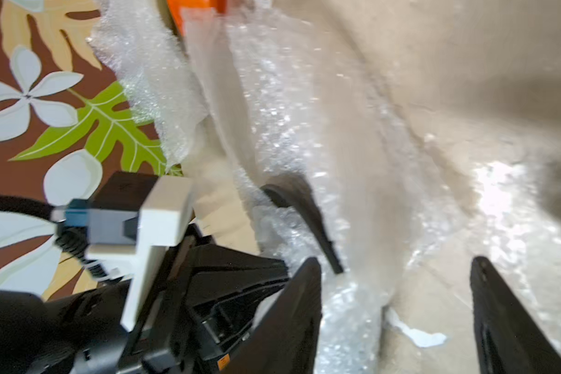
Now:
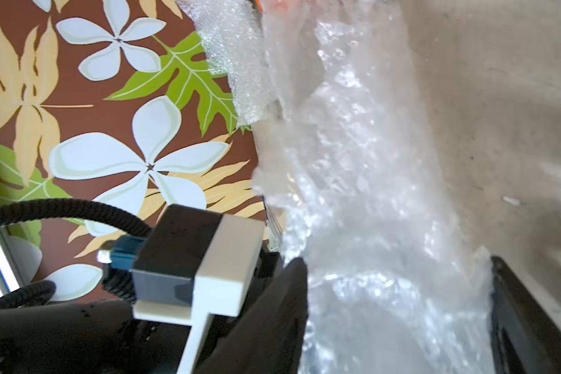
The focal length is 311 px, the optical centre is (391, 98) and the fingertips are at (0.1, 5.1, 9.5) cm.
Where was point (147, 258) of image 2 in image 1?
[100, 200]
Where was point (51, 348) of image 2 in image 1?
[1, 316]
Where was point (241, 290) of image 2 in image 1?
[178, 219]
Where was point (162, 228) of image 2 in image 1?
[114, 187]
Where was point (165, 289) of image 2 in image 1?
[115, 227]
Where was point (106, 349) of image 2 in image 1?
[46, 331]
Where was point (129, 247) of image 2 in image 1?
[80, 205]
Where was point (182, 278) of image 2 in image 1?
[130, 212]
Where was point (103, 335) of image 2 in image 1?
[43, 319]
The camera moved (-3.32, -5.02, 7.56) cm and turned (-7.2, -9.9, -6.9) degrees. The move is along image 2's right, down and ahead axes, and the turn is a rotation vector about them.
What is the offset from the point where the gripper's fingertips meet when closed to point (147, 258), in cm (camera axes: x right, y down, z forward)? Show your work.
Same point in image 1: (100, 200)
Lens distortion: small
Corrected for the turn = (100, 200) rotated by (7.2, 9.9, 6.9) degrees = (187, 121)
Disparity in y = 121 - 258 = -137 px
Pixels from centre = 121 - 98 = 23 px
Depth = (focal length * move down - pixels from centre * move ahead) / disparity = (311 * (-5.02) - 23 * 7.56) / (-137) = (-1561.22 - 173.88) / (-137) = -1735.1 / (-137) = 12.7 cm
Right of the camera ≈ -10.0 cm
Down from the camera ≈ 6.1 cm
Offset = (right, down, depth) - fingertips = (-10.0, 6.1, 12.7) - (0.1, 5.1, 9.5) = (-10.1, 1.0, 3.2) cm
Between the fingers? no
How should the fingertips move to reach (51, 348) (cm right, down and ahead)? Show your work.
Same point in image 1: (1, 316)
Lens distortion: small
Corrected for the turn = (1, 316) rotated by (7.2, 9.9, 6.9) degrees = (117, 199)
Disparity in y = 199 - 348 = -149 px
Pixels from centre = 199 - 98 = 101 px
Depth = (focal length * move down - pixels from centre * move ahead) / disparity = (311 * (-5.02) - 101 * 7.56) / (-149) = (-1561.22 - 763.56) / (-149) = -2324.78 / (-149) = 15.6 cm
Right of the camera ≈ -17.1 cm
Down from the camera ≈ 11.7 cm
Offset = (right, down, depth) - fingertips = (-17.1, 11.7, 15.6) - (0.1, 5.1, 9.5) = (-17.2, 6.6, 6.1) cm
Between the fingers? no
